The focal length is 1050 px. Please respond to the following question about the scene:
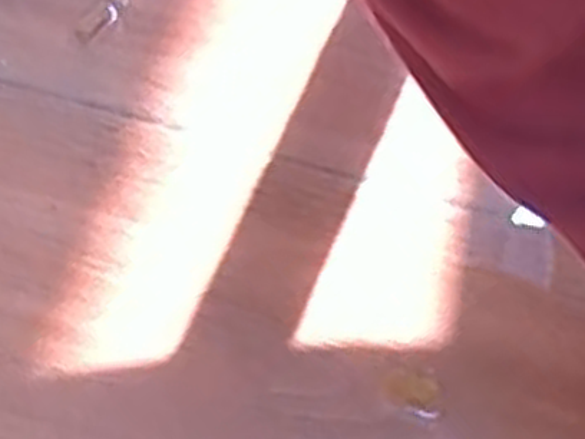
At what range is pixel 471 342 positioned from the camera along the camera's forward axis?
405 millimetres

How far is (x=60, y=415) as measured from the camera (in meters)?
0.388

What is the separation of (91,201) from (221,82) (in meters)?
0.078

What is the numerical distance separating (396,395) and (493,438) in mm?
40

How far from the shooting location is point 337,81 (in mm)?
458

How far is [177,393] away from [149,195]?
8.6 cm

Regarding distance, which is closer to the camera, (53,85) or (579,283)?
(579,283)

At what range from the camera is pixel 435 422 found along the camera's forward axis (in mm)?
389

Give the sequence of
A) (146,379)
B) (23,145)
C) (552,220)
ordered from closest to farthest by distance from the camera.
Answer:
1. (552,220)
2. (146,379)
3. (23,145)

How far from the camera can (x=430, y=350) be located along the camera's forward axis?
1.321ft

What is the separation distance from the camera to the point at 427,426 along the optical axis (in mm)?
387

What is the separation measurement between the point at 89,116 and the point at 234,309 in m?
0.107

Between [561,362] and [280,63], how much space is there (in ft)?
0.580

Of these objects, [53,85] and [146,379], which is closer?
[146,379]

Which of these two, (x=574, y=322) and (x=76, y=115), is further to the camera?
(x=76, y=115)

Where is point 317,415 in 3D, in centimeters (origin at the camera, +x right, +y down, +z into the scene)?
(0.9, 7.4, 39.0)

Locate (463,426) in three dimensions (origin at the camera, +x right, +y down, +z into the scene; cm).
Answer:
(6.5, 7.8, 38.9)

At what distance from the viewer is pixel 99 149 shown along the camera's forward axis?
1.446 ft

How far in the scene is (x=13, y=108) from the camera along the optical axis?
451 mm

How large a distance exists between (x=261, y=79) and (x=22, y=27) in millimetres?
107

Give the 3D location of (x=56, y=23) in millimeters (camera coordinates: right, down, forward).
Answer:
(-103, -85, 470)

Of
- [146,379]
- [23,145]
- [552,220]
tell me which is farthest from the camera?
[23,145]

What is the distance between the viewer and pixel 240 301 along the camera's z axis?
1.352 feet
